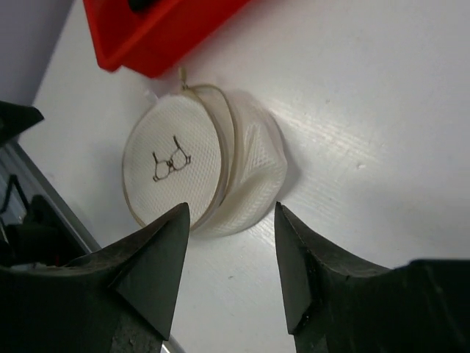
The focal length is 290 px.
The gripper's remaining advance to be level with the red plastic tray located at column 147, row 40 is 242 millimetres.
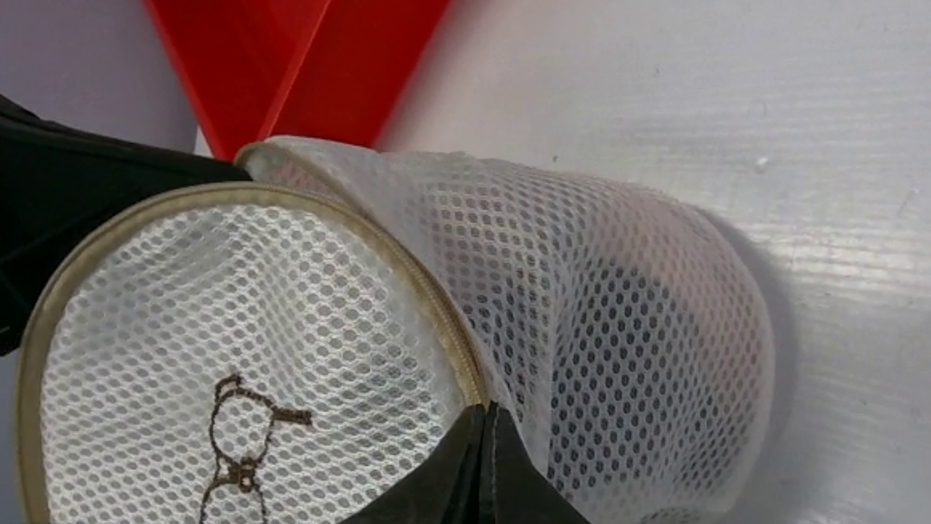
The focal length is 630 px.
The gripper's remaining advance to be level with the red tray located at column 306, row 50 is 265 millimetres.
